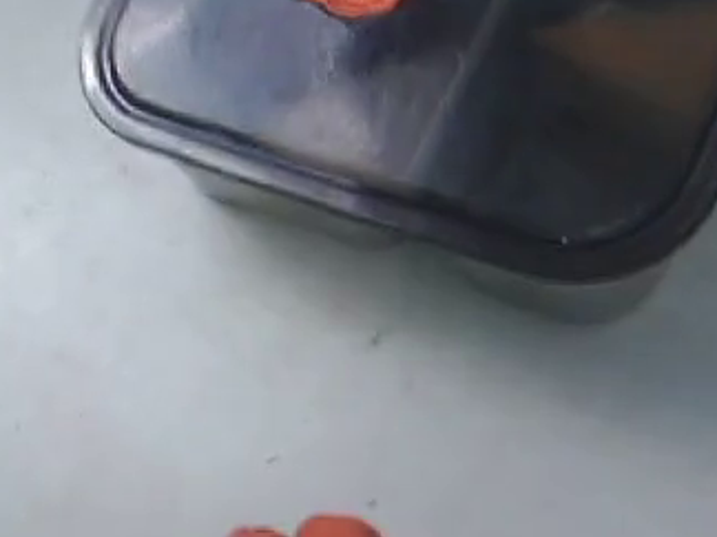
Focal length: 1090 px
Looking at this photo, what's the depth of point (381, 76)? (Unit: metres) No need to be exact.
I'd estimate 0.34 metres.
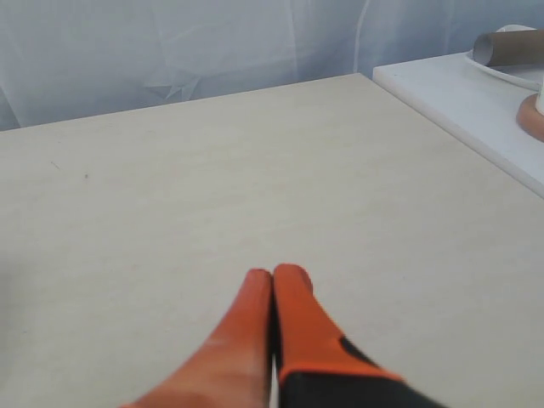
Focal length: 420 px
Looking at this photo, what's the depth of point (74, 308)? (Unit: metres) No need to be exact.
I'd estimate 0.34 metres.
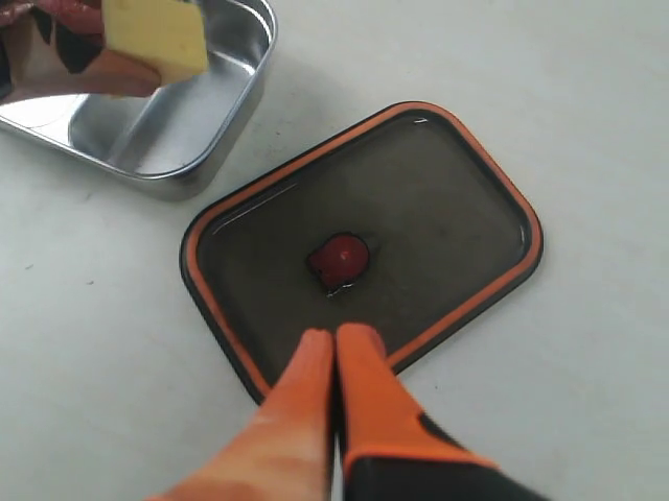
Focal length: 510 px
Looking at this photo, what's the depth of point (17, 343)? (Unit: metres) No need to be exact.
I'd estimate 0.31 metres.
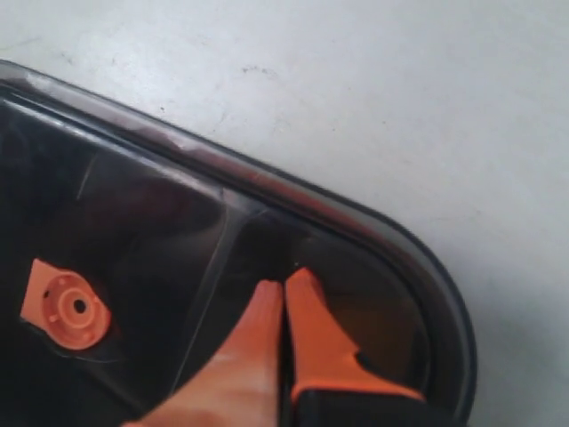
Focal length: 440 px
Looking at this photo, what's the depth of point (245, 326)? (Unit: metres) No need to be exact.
I'd estimate 0.09 metres.
